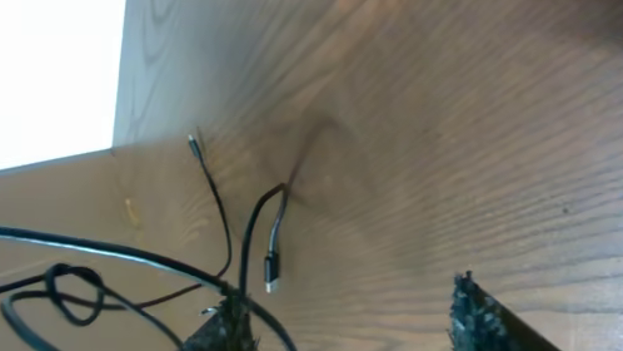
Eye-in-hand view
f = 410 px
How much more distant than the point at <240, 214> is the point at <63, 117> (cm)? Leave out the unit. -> 38.9
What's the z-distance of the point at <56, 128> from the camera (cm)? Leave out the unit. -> 86.8
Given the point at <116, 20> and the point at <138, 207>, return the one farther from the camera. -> point at <138, 207>
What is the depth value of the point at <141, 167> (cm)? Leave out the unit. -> 79.7
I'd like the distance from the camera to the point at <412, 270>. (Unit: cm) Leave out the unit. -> 24.8
